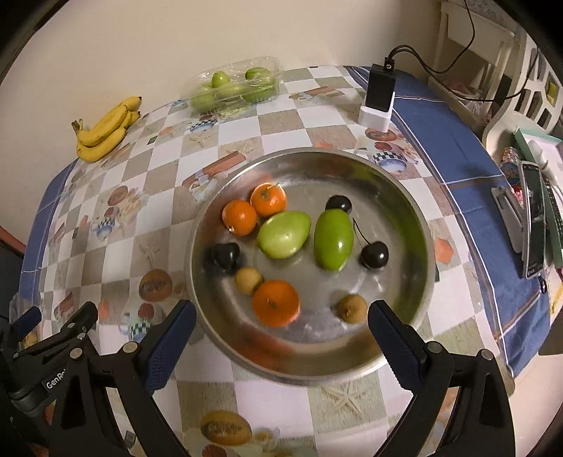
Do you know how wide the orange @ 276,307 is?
about 3.9 centimetres

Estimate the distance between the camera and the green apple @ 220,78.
about 34.1 centimetres

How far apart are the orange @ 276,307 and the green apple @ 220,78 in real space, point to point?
about 44.5 centimetres

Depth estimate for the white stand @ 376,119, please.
about 26.2 centimetres

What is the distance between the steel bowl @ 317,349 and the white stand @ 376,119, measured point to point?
about 31.2 centimetres

